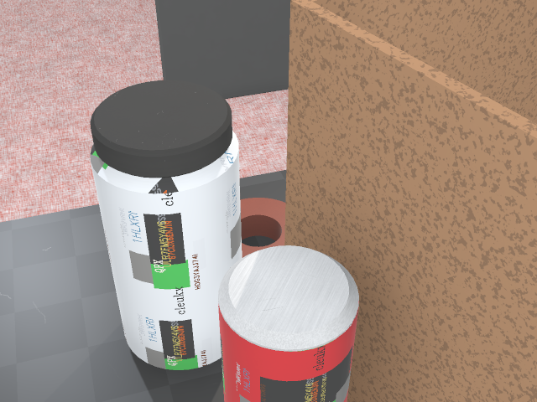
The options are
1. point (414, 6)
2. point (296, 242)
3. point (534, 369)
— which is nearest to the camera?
point (534, 369)

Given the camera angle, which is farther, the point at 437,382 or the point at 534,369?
the point at 437,382

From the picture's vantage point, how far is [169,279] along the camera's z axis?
0.338 meters

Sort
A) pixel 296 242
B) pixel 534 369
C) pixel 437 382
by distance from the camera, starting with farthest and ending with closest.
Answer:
pixel 296 242, pixel 437 382, pixel 534 369

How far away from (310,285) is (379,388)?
0.239 ft

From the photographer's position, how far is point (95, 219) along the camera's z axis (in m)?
0.493

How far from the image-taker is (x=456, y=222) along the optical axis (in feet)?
0.716

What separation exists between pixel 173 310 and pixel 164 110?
10.3 cm

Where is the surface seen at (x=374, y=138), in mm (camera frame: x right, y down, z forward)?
(37, -22, 238)

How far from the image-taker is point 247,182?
526mm

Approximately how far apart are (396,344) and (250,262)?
0.068 metres

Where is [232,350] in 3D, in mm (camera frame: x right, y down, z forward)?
(-14, 55, 255)

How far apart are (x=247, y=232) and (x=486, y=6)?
22.8 centimetres

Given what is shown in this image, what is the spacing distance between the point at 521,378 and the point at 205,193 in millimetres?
156

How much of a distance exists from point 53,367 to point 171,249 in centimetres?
12.4

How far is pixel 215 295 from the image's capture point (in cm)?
35.6

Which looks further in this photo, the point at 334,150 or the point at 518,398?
the point at 334,150

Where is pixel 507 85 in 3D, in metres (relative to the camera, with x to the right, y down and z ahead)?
(0.123, -0.060, 0.354)

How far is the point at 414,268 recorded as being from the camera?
0.246 metres

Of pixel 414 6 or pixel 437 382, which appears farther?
pixel 414 6

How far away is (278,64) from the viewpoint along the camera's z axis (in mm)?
2288

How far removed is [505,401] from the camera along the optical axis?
0.755 ft

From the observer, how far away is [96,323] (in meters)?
0.417
